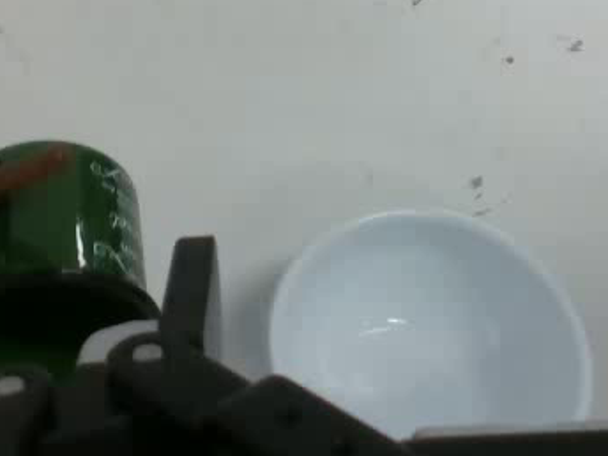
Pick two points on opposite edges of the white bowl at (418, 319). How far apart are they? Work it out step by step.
Actual size ≈ 14.5 cm
Edges: (269, 337), (574, 308)
Size in the image = √((574 - 269)² + (337 - 308)²) = 306 px
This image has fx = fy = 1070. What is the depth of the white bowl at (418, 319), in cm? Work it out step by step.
Distance from the camera = focal length × actual size / size in the image = 1070 × 14.5 / 306 = 50.7 cm
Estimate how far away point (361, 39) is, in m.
0.67
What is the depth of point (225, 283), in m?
0.56
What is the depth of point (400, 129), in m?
0.64
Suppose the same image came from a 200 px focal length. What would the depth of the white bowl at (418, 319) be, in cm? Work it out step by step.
Distance from the camera = focal length × actual size / size in the image = 200 × 14.5 / 306 = 9.5 cm
